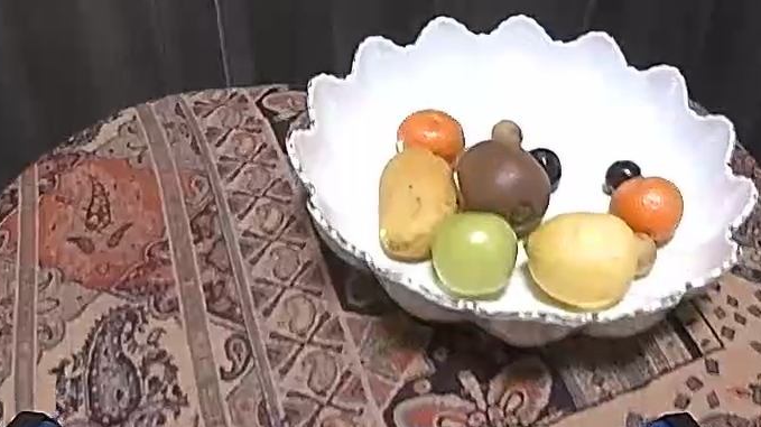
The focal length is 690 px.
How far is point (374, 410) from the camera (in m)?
0.34
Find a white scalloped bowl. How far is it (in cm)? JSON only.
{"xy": [586, 79], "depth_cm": 48.6}
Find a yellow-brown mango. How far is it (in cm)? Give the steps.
Location: (414, 202)
Opposite edges: (378, 205), (456, 205)
Size in pixels = 456 − 378 = 78 px
Real size ≈ 4.6 cm
Depth = focal length × real size / size in pixels = 690 × 4.6 / 78 = 40.7 cm
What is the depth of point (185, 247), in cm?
42.9
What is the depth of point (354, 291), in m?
0.40
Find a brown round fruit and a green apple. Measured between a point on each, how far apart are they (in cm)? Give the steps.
Brown round fruit: at (502, 178), depth ≈ 39.6 cm
Green apple: at (473, 253), depth ≈ 36.5 cm
Difference across the image ≈ 4.8 cm
Depth difference = 39.6 − 36.5 = 3.1 cm
Straight-line distance = √(difference across the image² + depth difference²) = √(4.8² + 3.1²) = 5.7 cm
